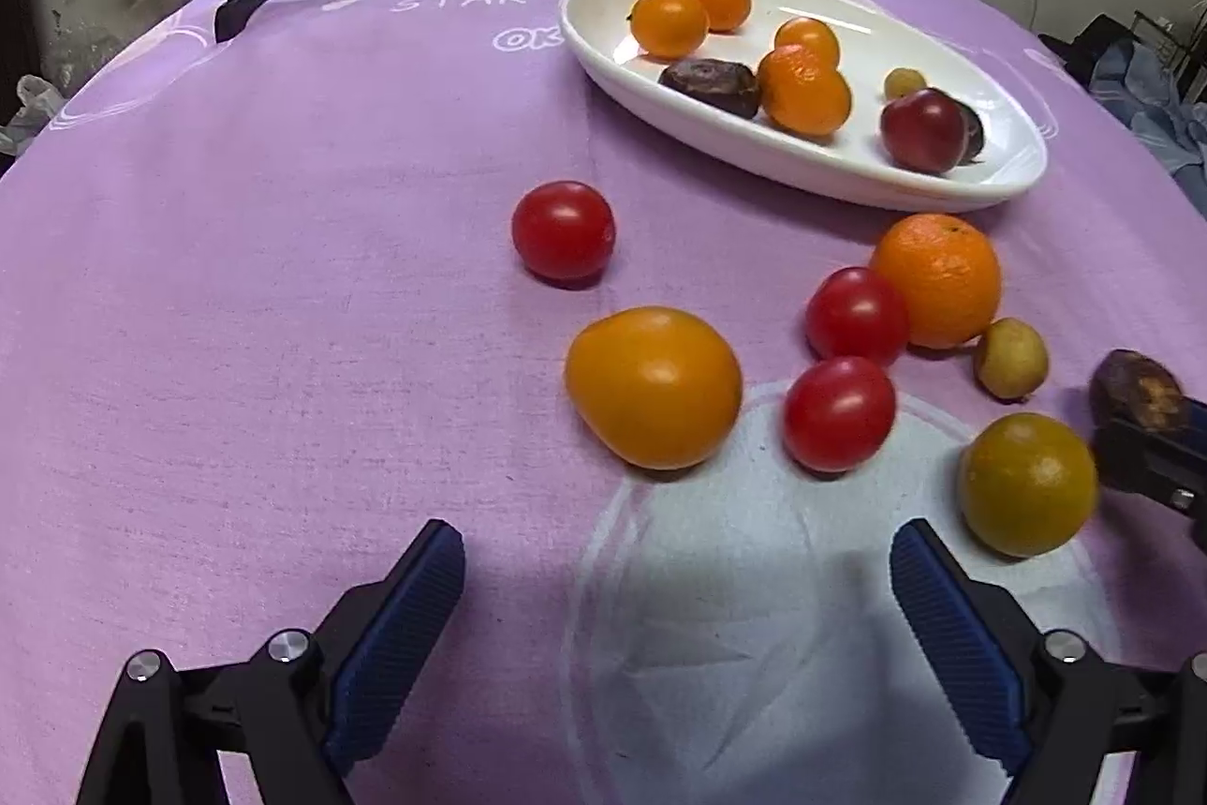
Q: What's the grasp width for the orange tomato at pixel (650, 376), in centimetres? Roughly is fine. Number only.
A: 4
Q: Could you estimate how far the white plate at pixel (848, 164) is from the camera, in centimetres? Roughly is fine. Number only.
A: 17
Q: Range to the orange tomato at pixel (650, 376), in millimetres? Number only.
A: 122
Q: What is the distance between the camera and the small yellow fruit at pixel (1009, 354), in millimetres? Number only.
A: 160
